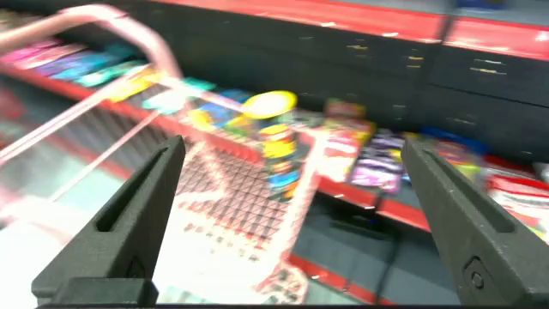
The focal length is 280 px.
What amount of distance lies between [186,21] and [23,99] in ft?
4.56

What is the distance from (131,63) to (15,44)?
69.5cm

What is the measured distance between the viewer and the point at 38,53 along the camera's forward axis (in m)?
1.22

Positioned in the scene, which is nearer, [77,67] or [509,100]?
[509,100]

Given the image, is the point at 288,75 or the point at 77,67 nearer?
the point at 288,75

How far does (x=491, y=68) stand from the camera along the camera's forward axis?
658mm

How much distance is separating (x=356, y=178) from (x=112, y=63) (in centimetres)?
107.2

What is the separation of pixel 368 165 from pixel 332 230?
15.37 inches

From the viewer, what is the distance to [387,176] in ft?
2.28

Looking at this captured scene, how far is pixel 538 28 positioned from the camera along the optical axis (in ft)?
1.18

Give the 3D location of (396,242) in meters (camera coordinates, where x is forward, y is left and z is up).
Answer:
(0.994, -0.440, -0.296)

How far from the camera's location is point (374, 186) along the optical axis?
67.6 centimetres

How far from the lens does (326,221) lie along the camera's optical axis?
104.6 cm

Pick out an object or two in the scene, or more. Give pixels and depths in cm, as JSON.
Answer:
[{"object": "yellow-lidded can", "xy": [276, 148], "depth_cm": 45.8}]

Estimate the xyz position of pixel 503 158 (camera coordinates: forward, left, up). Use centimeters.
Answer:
(77.2, -64.1, 0.5)

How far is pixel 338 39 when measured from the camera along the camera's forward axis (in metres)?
0.77

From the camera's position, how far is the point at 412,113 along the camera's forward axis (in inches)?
31.83

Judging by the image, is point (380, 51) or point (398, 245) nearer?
point (380, 51)
